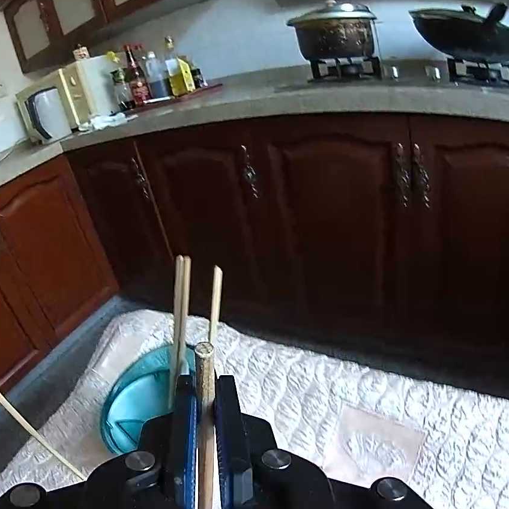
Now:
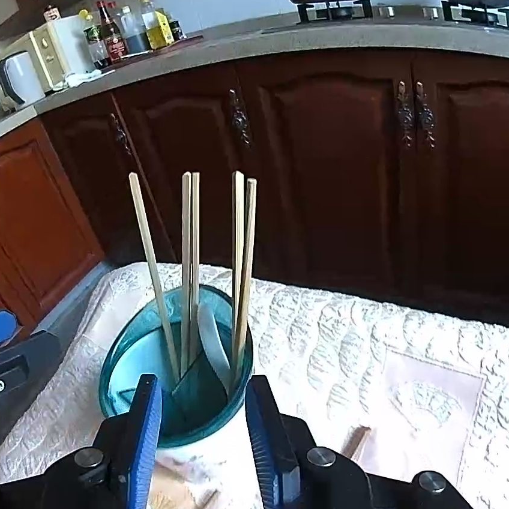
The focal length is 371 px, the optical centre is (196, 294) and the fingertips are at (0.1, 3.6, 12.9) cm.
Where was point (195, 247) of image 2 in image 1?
[183, 315]
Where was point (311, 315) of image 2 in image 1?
[282, 369]
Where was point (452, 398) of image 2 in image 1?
[396, 448]
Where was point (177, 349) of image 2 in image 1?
[166, 391]
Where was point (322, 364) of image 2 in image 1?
[287, 411]
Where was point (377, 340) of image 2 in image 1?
[335, 395]
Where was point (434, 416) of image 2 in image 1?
[380, 462]
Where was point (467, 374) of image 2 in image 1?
[411, 428]
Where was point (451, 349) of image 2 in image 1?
[398, 406]
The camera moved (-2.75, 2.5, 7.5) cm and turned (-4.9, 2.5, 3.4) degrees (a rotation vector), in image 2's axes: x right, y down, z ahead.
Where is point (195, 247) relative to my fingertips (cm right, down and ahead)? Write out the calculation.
Same point in image 1: (183, 315)
Lens distortion: small
Without the rotation = (183, 315) rotated by (4.9, -2.5, -3.4) degrees = (167, 284)
Parallax in y = 284 - 247 = 37 px
Pixels from centre = 284 - 294 = -10 px
Depth = (focal length * move down - pixels from centre * move ahead) / parallax = (371 * 2.5 - (-10) * 7.5) / 37 = (927.5 - (-75)) / 37 = 1002.5 / 37 = 27.1 cm
Right of the camera = (x - centre x) * depth / focal length = (195 - 196) * 27.1 / 371 = -0.1 cm
Down from the camera = (y - centre y) * depth / focal length = (247 - 294) * 27.1 / 371 = -3.4 cm
Offset = (right, down, depth) - fingertips = (-0.1, -3.4, 27.1) - (0.1, 3.6, 12.9) = (-0.2, -7.0, 14.2) cm
Between the fingers? no
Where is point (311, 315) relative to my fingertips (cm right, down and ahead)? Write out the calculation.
Same point in image 1: (282, 369)
Lens distortion: small
Without the rotation = (282, 369) rotated by (4.9, -2.5, -3.4) degrees = (267, 331)
Parallax in x = 267 - 311 = -44 px
Pixels from centre = 267 - 196 = 71 px
Depth = (focal length * move right - pixels from centre * move ahead) / parallax = (371 * (-2.75) - 71 * 7.5) / (-44) = (-1020.25 - 532.5) / (-44) = -1552.75 / (-44) = 35.3 cm
Right of the camera: about 11.3 cm
Down from the camera: about 2.1 cm
Offset = (right, down, depth) - fingertips = (11.3, 2.1, 35.3) - (0.1, 3.6, 12.9) = (11.2, -1.5, 22.4) cm
Between the fingers? no
